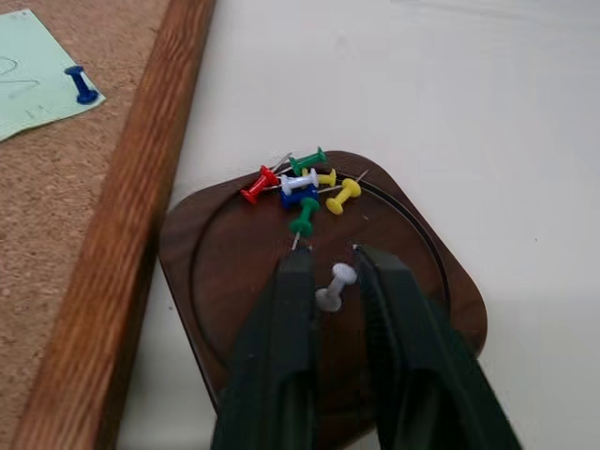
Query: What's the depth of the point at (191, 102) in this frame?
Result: around 16.4 cm
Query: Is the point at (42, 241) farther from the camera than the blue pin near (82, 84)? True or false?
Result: false
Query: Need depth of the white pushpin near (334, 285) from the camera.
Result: around 11.0 cm
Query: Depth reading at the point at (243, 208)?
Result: around 12.9 cm
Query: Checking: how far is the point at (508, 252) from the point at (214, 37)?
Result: around 17.5 cm
